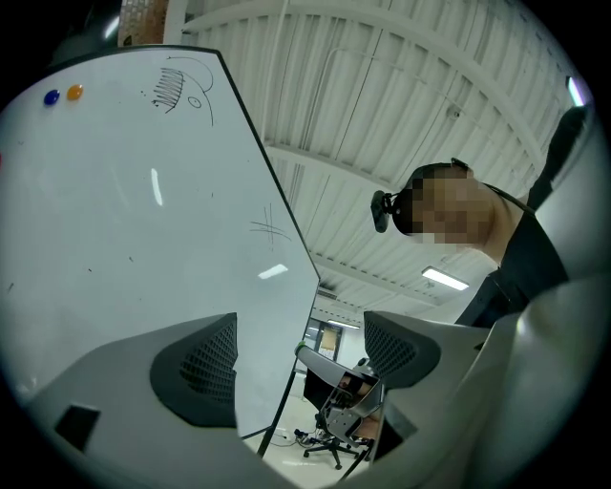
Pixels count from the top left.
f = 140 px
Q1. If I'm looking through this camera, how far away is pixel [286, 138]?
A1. ~52.8 in

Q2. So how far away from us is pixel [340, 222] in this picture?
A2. ~79.4 in

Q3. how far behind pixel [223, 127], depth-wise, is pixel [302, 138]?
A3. ~40.2 in

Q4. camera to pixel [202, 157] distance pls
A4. ~9.8 in

